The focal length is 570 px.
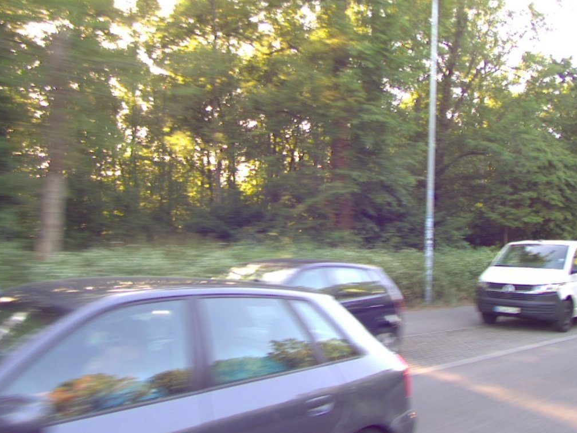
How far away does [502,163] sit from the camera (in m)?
22.0

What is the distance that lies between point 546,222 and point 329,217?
11.0 m

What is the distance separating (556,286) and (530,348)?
3015 mm

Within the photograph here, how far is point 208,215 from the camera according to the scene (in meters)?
18.8

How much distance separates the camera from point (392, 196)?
1803 cm

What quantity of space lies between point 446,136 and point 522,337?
1724 cm

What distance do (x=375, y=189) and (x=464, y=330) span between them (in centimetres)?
735

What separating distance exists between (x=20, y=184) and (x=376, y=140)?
34.2ft

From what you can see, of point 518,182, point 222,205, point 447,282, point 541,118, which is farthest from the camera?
point 541,118

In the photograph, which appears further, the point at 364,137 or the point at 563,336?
the point at 364,137

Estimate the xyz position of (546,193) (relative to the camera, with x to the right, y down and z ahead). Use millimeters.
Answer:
(10000, -836, 22768)

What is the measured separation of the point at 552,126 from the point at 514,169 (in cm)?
513

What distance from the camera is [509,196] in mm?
22795

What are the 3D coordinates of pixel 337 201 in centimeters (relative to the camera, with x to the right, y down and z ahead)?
(155, -45, 1845)

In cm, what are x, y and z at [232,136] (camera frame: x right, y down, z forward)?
(-189, -254, 1922)

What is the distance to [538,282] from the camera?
1214cm

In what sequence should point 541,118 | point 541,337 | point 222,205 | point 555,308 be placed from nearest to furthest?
point 541,337, point 555,308, point 222,205, point 541,118

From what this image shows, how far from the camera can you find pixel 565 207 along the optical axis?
23518mm

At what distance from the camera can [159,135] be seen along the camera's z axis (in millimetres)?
24530

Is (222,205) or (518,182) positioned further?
(518,182)

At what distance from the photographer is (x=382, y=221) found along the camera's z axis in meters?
21.0

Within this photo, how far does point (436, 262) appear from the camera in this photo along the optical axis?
1715 centimetres

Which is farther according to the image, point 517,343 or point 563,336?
point 563,336
